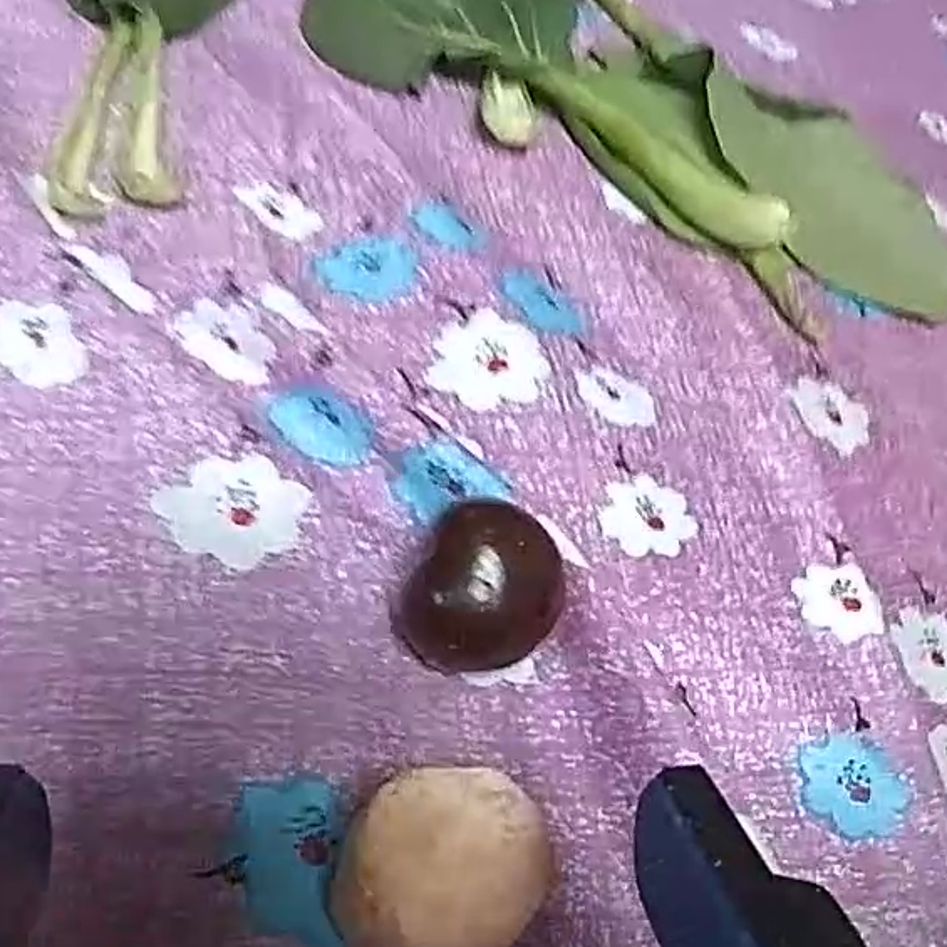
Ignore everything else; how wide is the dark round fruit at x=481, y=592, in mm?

around 26 mm

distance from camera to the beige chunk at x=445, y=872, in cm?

around 13.5 cm

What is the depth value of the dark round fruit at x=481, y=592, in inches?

around 6.4 in

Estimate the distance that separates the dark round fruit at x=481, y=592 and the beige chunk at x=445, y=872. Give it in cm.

around 4.6 cm

